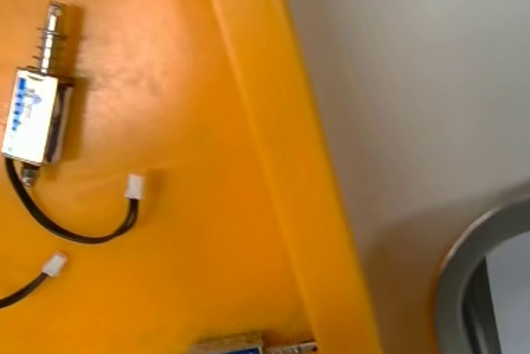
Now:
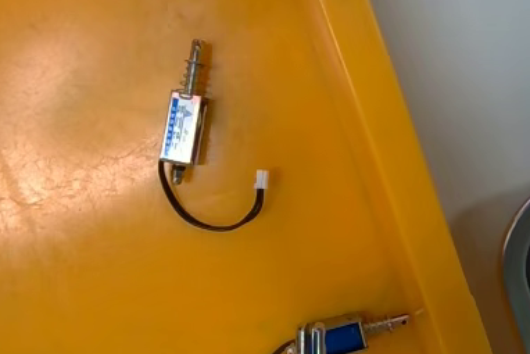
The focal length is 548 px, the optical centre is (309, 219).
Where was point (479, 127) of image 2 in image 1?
[425, 122]
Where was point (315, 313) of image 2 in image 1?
[212, 329]
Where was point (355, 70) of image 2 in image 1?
[241, 44]
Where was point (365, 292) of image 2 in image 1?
[272, 309]
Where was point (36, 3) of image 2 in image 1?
out of view
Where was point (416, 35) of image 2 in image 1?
out of view
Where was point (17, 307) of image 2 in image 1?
out of view
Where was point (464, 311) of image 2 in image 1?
out of view
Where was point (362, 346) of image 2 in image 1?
out of view
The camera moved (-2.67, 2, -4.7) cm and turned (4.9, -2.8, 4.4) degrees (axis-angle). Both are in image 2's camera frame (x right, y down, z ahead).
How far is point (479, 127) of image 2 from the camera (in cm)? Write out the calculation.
In image 1: (425, 122)
Lens distortion: small
Corrected for the turn = (425, 122) rotated by (-4.9, 2.8, -4.4) degrees = (446, 159)
Disparity in x = 446 - 479 = -33 px
Pixels from centre = 446 - 309 = 137 px
Depth = (focal length · move right - pixels from centre · move ahead) / disparity = (548 · (-2.67) - 137 · (-4.7)) / (-33) = (-1463.16 - (-643.9)) / (-33) = -819.26 / (-33) = 24.8 cm
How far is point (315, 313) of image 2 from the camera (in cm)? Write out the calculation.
In image 1: (212, 329)
Lens distortion: small
Corrected for the turn = (212, 329) rotated by (-4.9, 2.8, -4.4) degrees = (248, 384)
Disparity in y = 384 - 313 = 71 px
Pixels from centre = 384 - 219 = 165 px
Depth = (focal length · move down - pixels from centre · move ahead) / disparity = (548 · 2 - 165 · (-4.7)) / 71 = (1096 - (-775.5)) / 71 = 1871.5 / 71 = 26.4 cm
